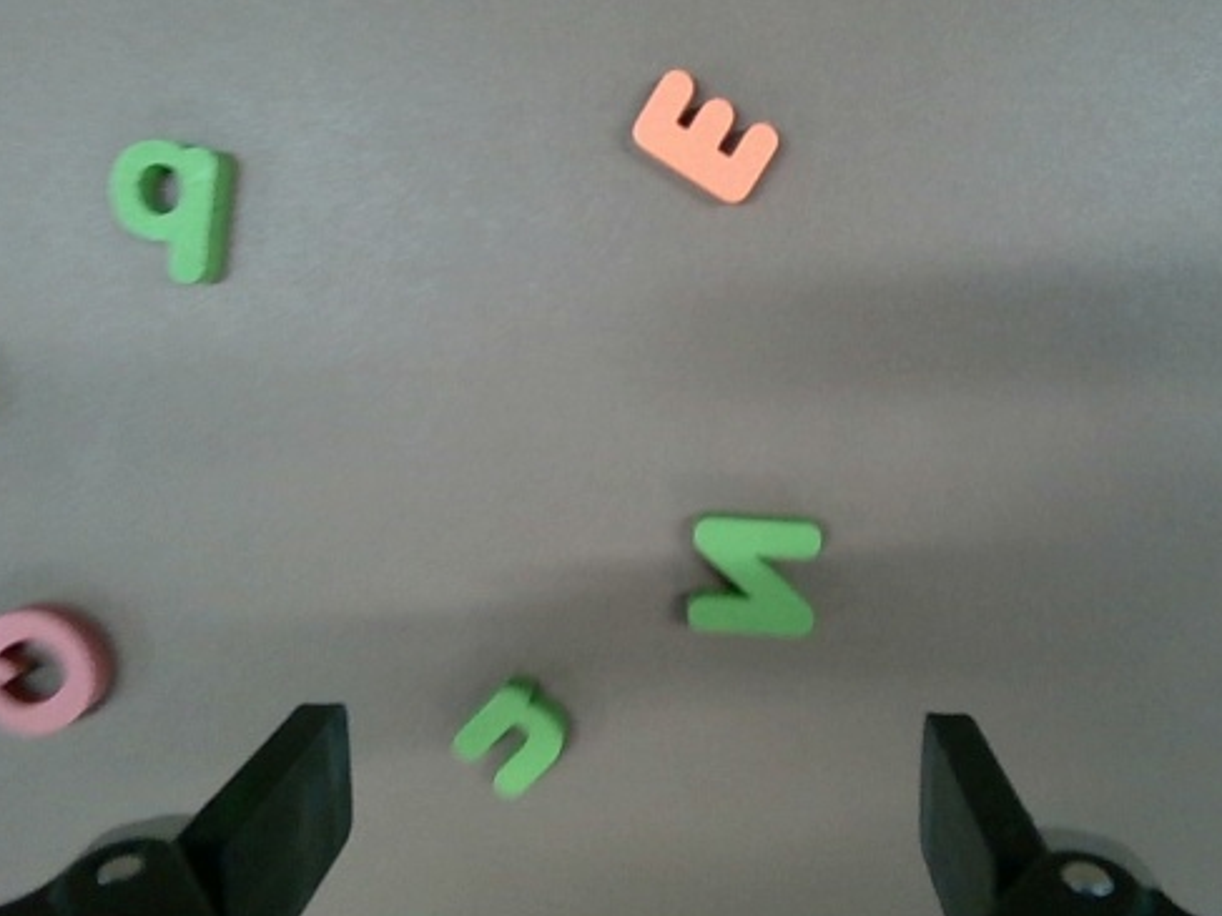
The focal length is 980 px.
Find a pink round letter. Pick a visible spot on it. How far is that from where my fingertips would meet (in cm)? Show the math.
Where the fingertips would meet: at (636, 760), depth ~ 16.4 cm
Pink round letter: at (28, 668), depth ~ 25.0 cm
Ahead = object depth - fingertip depth = 25.0 - 16.4 = 8.6 cm
Right of the fingertips ~ -16.3 cm
Down from the fingertips ~ 1.0 cm
Distance = sqrt(ahead**2 + right**2 + down**2) = sqrt(8.6**2 + (-16.3)**2 + 1.0**2) = 18.5 cm
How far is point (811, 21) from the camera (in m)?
0.233
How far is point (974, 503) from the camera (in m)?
0.251
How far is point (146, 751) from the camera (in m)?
0.255
